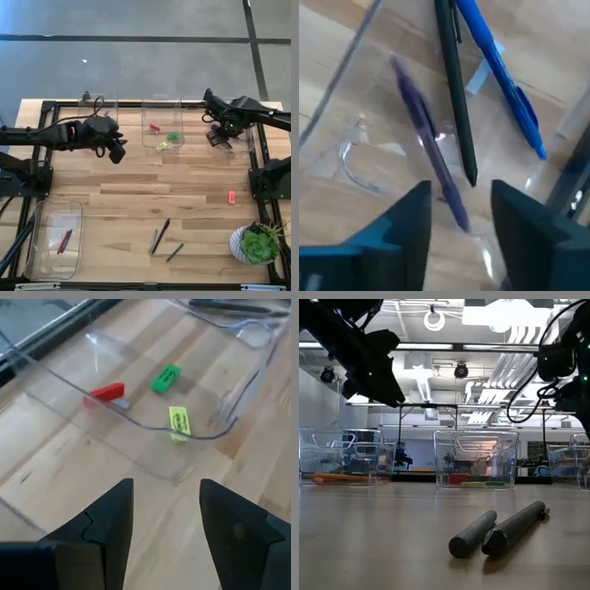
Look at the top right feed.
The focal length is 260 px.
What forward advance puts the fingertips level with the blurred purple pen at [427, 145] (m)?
Approx. 0.091 meters.
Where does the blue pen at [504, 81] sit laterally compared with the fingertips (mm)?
36 millimeters to the right, roughly.
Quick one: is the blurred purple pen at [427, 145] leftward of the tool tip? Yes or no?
yes
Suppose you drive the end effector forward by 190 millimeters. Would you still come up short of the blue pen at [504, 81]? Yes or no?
no
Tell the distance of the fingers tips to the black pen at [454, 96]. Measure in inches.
About 3.8 inches straight-line.
